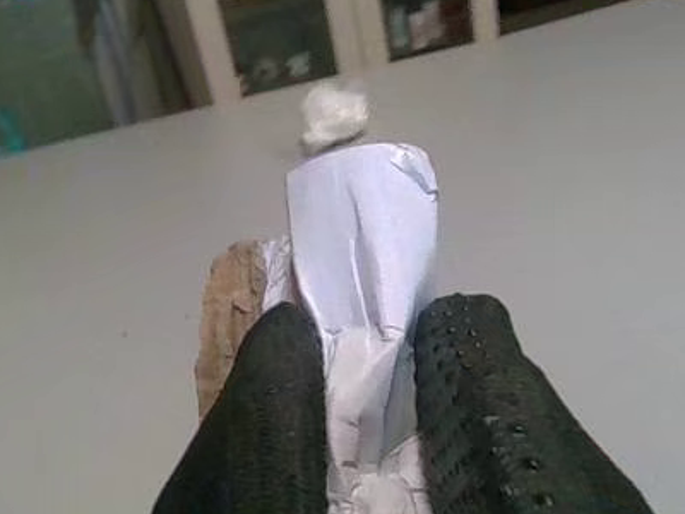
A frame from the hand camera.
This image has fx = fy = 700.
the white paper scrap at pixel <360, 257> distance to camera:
106 millimeters
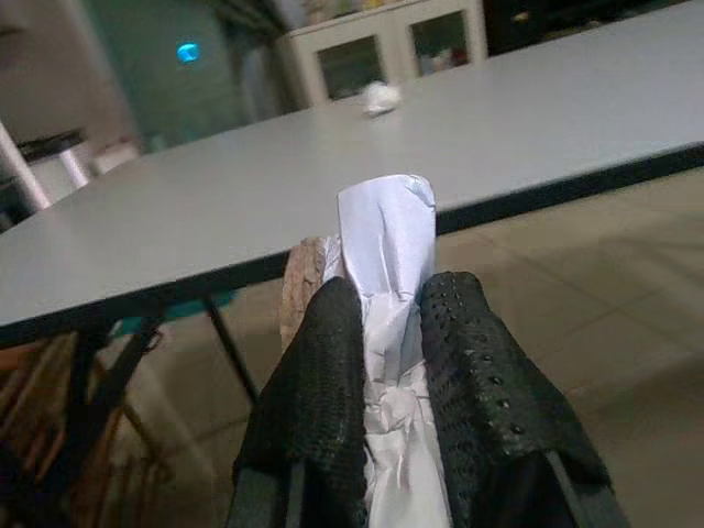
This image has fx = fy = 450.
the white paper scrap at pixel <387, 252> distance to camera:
102 millimeters
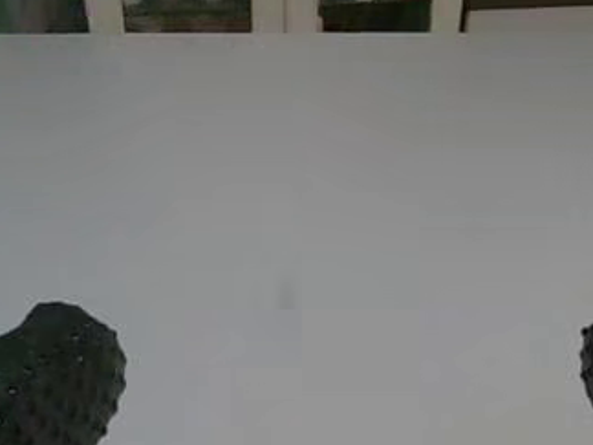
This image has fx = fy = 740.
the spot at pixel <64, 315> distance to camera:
94 millimeters
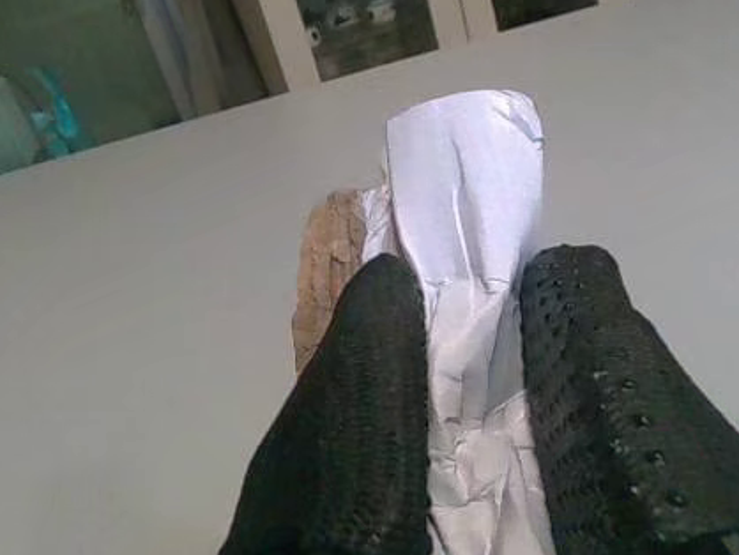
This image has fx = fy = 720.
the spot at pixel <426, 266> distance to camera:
104 millimeters
